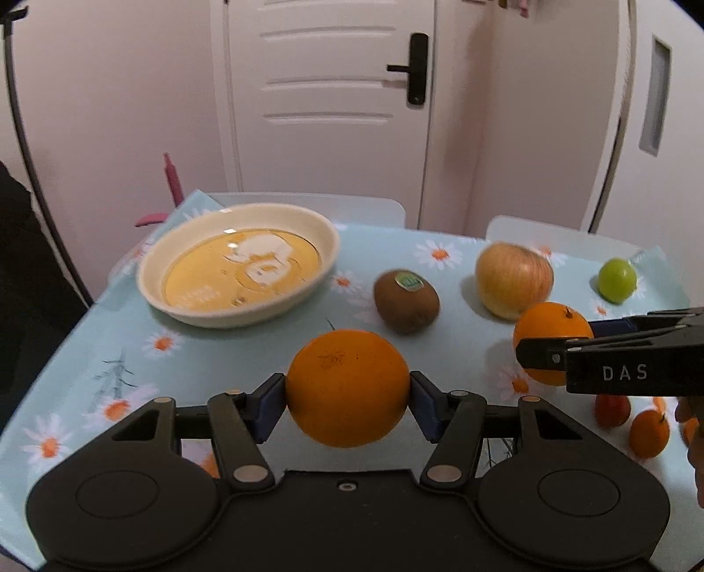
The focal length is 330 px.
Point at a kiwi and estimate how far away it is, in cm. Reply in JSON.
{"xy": [407, 300], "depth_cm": 24.7}
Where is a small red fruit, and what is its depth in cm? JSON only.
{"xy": [612, 410], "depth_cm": 17.5}
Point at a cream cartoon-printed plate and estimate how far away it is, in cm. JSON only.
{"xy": [233, 267], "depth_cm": 32.8}
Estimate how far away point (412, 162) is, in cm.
116.3
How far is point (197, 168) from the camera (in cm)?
108.3
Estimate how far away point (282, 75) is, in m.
1.00
